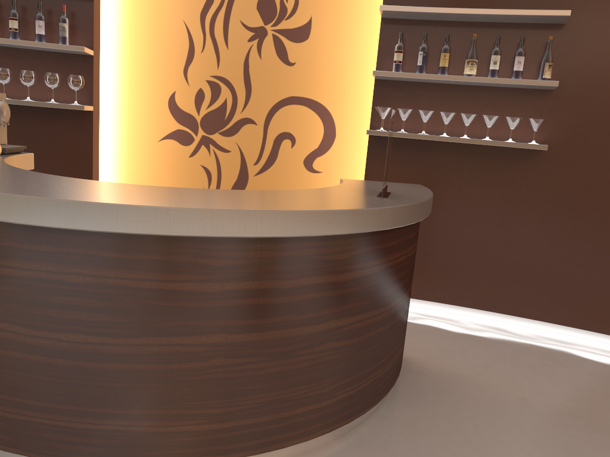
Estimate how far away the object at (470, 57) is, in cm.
376.1
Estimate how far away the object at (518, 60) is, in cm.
367.1
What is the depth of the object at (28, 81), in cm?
397.5
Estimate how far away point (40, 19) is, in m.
3.868
